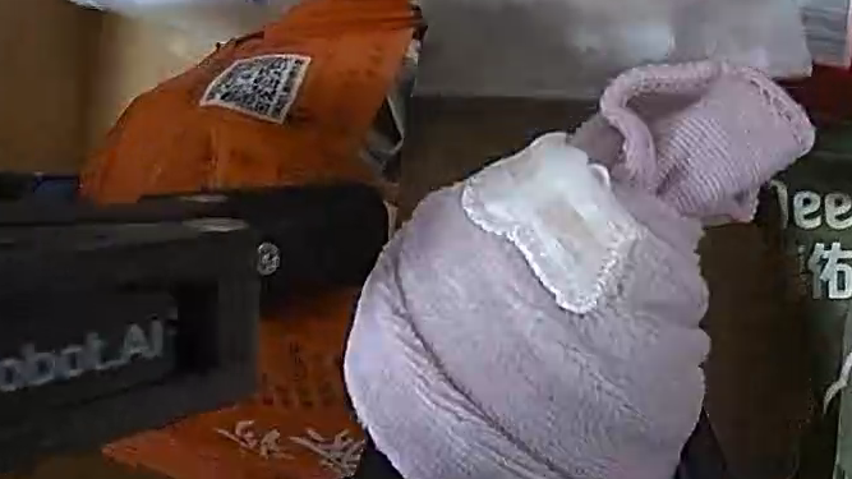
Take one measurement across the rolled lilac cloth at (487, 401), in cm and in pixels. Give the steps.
True size: about 4.6 cm
Opposite edges: (345, 382), (693, 430)
Apparent size = sqrt((693 - 345)^2 + (430 - 382)^2) = 351 px
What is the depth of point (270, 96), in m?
0.13
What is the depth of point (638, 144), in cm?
10.3
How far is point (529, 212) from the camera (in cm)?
9.8
